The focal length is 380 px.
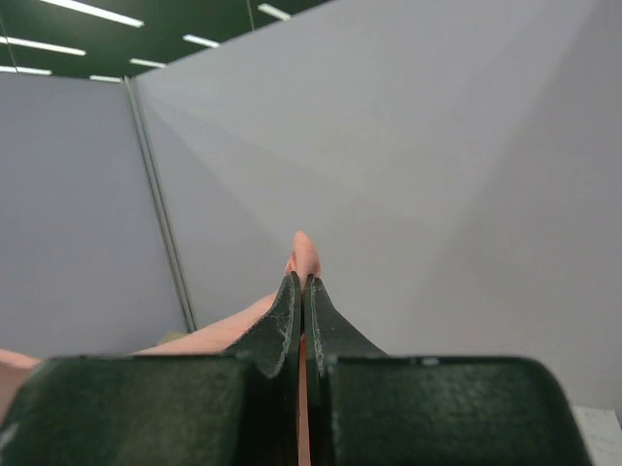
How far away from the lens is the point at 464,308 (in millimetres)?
860

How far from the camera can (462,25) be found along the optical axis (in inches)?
27.96

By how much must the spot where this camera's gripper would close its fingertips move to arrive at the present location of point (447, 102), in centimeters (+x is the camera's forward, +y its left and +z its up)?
(60.8, -27.9, 28.5)

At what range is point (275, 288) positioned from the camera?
1.088 m

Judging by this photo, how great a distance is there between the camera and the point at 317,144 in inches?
35.67

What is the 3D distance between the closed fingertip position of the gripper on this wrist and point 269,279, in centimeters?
95.0

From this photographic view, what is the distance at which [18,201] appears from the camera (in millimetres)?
851

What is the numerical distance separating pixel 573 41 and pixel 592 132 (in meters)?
0.160

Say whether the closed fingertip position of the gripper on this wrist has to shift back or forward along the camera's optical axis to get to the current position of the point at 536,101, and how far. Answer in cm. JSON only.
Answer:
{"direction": "forward", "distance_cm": 54.1}

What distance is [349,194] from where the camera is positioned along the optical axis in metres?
0.906

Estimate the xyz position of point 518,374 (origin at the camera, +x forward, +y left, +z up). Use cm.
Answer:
(3.3, -1.8, -1.2)

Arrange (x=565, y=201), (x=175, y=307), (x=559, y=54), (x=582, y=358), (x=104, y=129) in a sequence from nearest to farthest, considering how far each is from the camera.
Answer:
(x=559, y=54), (x=565, y=201), (x=582, y=358), (x=104, y=129), (x=175, y=307)

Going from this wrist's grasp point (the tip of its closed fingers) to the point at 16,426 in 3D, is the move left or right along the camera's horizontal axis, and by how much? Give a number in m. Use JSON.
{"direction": "left", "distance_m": 0.022}

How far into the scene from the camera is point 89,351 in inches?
38.83

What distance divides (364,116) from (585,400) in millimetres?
769

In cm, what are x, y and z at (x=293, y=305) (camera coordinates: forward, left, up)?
(11.1, 0.5, -2.1)

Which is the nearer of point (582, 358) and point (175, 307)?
point (582, 358)

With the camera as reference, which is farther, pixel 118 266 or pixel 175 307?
pixel 175 307

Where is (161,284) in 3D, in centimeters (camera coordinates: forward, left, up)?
(120.2, 46.8, -16.2)

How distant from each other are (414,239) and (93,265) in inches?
32.62

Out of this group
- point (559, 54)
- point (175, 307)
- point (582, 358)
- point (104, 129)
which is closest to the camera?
point (559, 54)

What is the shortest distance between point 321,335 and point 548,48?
2.599 feet

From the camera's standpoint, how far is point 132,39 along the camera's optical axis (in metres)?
2.829

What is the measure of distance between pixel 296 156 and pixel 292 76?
0.187 meters

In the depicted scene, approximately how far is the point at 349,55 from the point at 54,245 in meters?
0.826

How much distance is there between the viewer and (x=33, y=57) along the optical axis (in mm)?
2994

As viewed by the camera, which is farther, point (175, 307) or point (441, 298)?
point (175, 307)
